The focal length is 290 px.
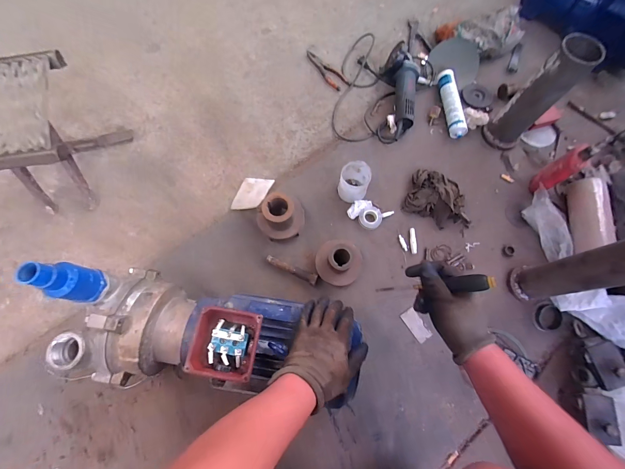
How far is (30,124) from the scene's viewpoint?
57.6 cm

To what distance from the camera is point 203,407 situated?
0.67 m

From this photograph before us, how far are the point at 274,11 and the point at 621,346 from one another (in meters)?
1.45

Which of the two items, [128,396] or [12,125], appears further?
[128,396]

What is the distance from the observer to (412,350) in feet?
2.32

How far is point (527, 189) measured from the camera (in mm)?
853

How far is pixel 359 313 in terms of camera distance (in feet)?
2.43

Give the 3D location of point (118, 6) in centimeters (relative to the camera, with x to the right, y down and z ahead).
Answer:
(-72.8, -85.1, 109.1)

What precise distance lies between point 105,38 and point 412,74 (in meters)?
1.09

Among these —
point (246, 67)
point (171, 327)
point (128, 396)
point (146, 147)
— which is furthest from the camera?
point (246, 67)

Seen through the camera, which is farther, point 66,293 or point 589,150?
point 589,150

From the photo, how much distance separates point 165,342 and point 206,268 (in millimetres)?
236

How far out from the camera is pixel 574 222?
84.0cm

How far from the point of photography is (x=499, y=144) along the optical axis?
3.042ft

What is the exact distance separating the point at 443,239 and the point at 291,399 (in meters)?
0.60

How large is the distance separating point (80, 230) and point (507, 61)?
1524mm

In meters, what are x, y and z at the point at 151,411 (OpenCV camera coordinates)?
(-0.370, 0.407, 0.670)

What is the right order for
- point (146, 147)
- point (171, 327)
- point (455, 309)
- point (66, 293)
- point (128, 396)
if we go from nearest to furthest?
point (455, 309), point (66, 293), point (171, 327), point (128, 396), point (146, 147)

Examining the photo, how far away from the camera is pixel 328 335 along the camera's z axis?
0.49 metres

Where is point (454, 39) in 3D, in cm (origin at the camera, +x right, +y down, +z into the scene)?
(49.4, -67.7, 101.2)

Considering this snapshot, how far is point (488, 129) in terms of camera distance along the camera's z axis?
36.77 inches

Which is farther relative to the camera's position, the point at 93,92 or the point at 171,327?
the point at 93,92

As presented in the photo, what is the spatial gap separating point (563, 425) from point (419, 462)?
0.40 meters
